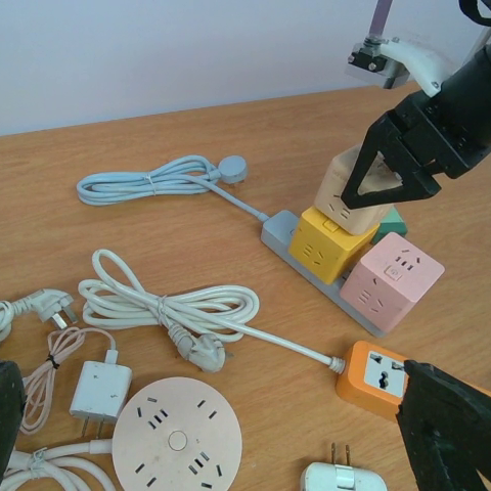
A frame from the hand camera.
the pink socket cube at (395, 273) width estimate (meters): 0.080
the round pink socket/the beige cube plug farther from lens: beige cube plug
the yellow cube at (322, 246) ↔ the round pink socket at (176, 440) distance (meters): 0.217
depth reading for the yellow cube at (322, 246) (meters): 0.387
